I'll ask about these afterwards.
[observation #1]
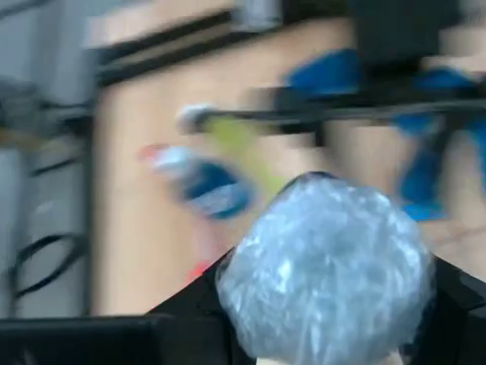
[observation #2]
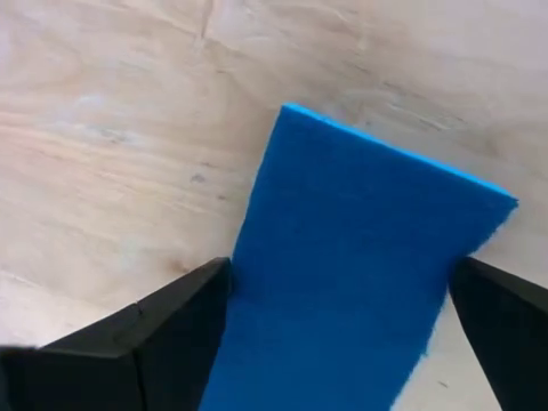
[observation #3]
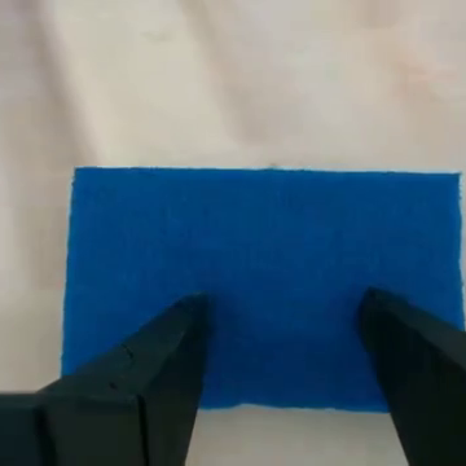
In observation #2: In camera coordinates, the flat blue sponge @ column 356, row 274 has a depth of eleven centimetres.
